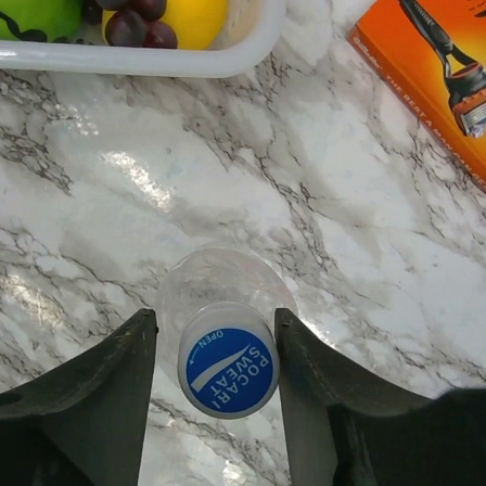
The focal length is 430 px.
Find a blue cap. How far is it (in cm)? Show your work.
Pixel: (229, 375)
Edges: (228, 302), (228, 418)
Span in the image = 418 - 302 = 116 px
True span ~ 3.3 cm
Depth = focal length * true span / span in the image = 430 * 3.3 / 116 = 12.2 cm
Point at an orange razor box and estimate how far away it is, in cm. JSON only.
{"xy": [473, 92], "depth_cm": 31.4}
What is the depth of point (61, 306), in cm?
32.4
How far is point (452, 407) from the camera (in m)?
0.04
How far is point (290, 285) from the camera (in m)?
0.33
